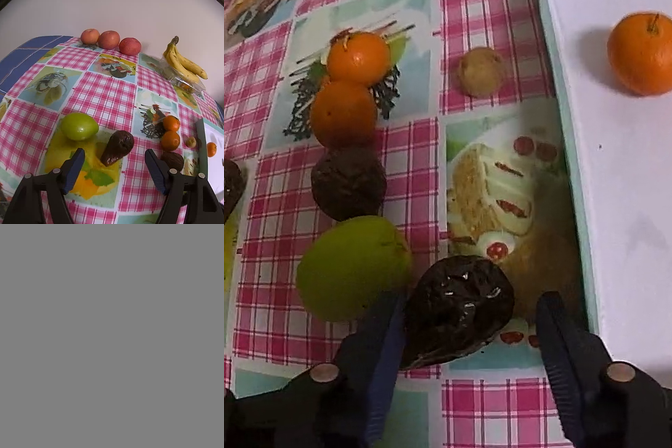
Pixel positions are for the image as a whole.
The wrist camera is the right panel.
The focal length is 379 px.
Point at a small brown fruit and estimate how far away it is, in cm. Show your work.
Location: (480, 72)
Edges: (464, 94), (497, 51)
Size in the image = sqrt((497 - 464)^2 + (94 - 51)^2) = 54 px
Physical size: about 2.6 cm
Distance = focal length * physical size / size in the image = 379 * 2.6 / 54 = 18.2 cm
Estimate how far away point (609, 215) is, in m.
0.147
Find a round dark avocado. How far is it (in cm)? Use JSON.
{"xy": [350, 182], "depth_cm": 15.8}
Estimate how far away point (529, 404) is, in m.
0.133
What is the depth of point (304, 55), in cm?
24.0
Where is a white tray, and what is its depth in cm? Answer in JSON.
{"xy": [568, 127], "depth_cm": 13.7}
